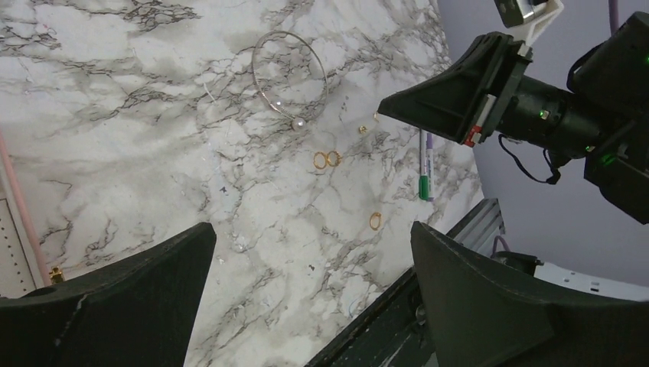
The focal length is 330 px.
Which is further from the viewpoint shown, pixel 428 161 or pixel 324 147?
pixel 428 161

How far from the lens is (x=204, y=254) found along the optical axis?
0.444 ft

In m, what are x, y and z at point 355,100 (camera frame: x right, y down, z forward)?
(0.039, -0.122, 0.466)

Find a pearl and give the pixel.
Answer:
[297,123]

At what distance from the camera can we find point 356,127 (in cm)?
46.2

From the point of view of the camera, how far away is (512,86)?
28.3cm

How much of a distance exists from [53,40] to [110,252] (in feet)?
0.524

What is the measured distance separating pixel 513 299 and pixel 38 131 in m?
0.293

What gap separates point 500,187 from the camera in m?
0.754

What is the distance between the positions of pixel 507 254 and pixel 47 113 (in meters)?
0.565

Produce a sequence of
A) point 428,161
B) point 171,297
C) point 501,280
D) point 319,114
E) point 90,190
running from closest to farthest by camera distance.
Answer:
point 501,280 < point 171,297 < point 90,190 < point 319,114 < point 428,161

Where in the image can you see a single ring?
(375, 220)

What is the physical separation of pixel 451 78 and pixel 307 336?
30.6cm

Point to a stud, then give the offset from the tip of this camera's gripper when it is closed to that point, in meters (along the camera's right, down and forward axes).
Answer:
[363,128], offset (0.058, -0.102, 0.321)

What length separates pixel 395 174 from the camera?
515 millimetres

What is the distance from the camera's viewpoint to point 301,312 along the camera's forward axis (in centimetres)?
36.4

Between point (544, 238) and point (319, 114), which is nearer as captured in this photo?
point (319, 114)

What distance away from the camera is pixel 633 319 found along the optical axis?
45 mm

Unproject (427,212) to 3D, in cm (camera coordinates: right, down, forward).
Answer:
(17.2, 4.4, 57.0)

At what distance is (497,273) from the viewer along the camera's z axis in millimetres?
87
